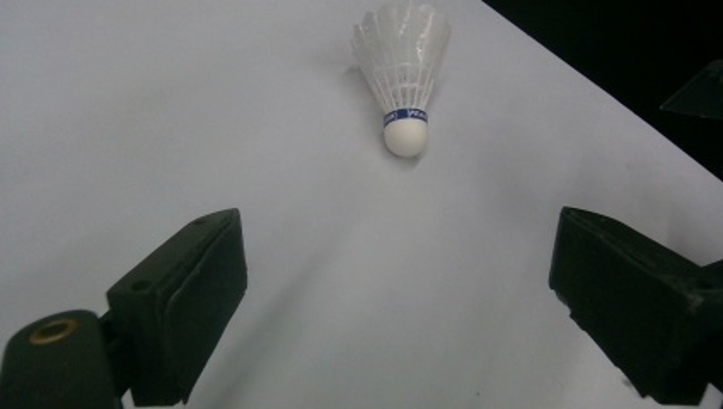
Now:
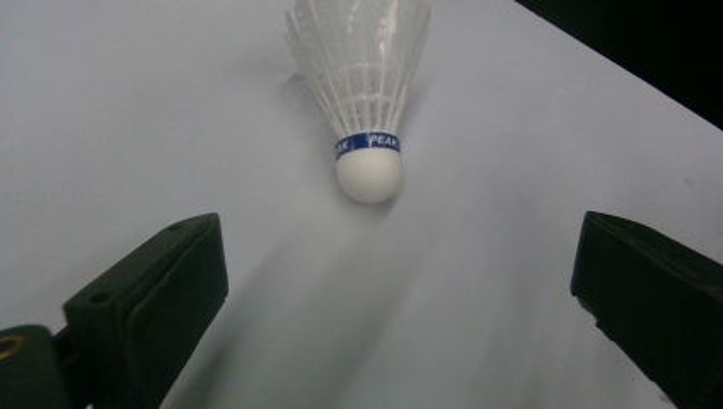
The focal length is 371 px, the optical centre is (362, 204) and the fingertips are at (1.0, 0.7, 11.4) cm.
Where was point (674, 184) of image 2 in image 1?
[617, 169]
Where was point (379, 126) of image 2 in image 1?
[415, 105]
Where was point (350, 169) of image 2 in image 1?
[394, 132]
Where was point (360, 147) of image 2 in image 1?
[402, 117]
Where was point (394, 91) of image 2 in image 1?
[426, 82]
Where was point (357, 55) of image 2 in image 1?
[404, 57]
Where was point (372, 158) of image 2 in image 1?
[409, 125]
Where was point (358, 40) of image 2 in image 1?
[405, 47]
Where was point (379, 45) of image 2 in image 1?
[418, 51]
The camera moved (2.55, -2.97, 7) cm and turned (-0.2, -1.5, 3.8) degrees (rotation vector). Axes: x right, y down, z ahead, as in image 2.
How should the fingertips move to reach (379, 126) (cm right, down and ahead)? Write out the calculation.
In image 1: (415, 105)
Lens distortion: small
With the camera's turn undone = (415, 105) rotated by (0.2, 1.5, -3.8) degrees = (418, 100)
Shift in x = 418 - 379 = 39 px
Pixels from centre = 418 - 362 = 56 px
Depth = (focal length · move right - pixels from centre · move ahead) / shift = (371 · 2.55 - 56 · 7) / 39 = (946.05 - 392) / 39 = 554.05 / 39 = 14.2 cm
Right of the camera = (x - centre x) · depth / focal length = (379 - 362) · 14.2 / 371 = 0.7 cm
Down from the camera = (y - centre y) · depth / focal length = (126 - 204) · 14.2 / 371 = -3.0 cm
Offset = (right, down, depth) - fingertips = (0.7, -3.0, 14.2) - (1.0, 0.7, 11.4) = (-0.3, -3.7, 2.8) cm
Between the fingers? no
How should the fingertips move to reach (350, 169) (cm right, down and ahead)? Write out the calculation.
In image 1: (394, 132)
Lens distortion: small
With the camera's turn undone = (394, 132) rotated by (0.2, 1.5, -3.8) degrees = (399, 128)
Shift in x = 399 - 350 = 49 px
Pixels from centre = 399 - 362 = 37 px
Depth = (focal length · move right - pixels from centre · move ahead) / shift = (371 · 2.55 - 37 · 7) / 49 = (946.05 - 259) / 49 = 687.05 / 49 = 14.0 cm
Right of the camera = (x - centre x) · depth / focal length = (350 - 362) · 14.0 / 371 = -0.5 cm
Down from the camera = (y - centre y) · depth / focal length = (169 - 204) · 14.0 / 371 = -1.3 cm
Offset = (right, down, depth) - fingertips = (-0.5, -1.3, 14.0) - (1.0, 0.7, 11.4) = (-1.5, -2.0, 2.6) cm
Between the fingers? no
